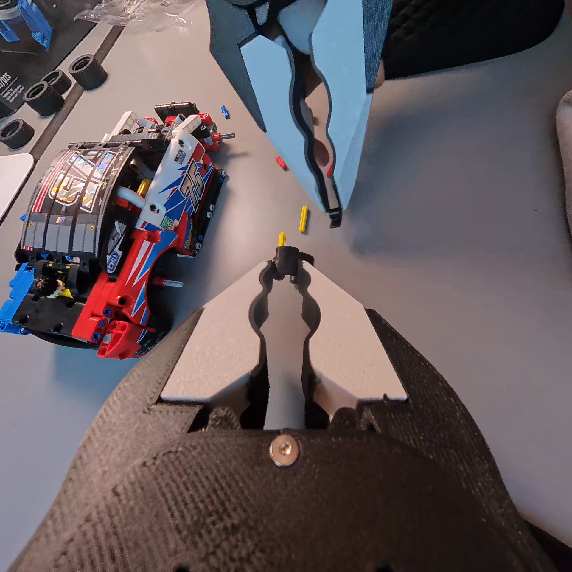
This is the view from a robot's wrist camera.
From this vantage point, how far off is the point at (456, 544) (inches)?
Approximately 1.5 inches.

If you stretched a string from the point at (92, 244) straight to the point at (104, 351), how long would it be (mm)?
The distance is about 69 millimeters.

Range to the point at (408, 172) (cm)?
Around 19.6 centimeters.

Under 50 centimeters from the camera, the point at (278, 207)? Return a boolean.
True

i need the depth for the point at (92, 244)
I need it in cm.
Estimated at 15.3 centimeters.

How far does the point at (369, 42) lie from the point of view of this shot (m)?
Close to 0.114 meters.

